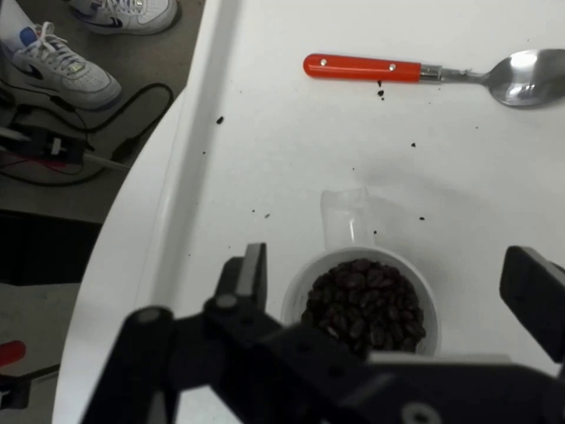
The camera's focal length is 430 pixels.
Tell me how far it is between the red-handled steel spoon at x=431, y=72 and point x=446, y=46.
Around 2.6 cm, point to point.
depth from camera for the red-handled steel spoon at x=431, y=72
30.5 cm, roughly.
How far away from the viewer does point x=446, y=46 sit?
Close to 31.1 cm.
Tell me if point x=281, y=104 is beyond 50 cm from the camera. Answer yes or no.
No.
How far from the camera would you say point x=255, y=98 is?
That's 33.9 cm.
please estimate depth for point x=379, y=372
It's 8.4 cm away.
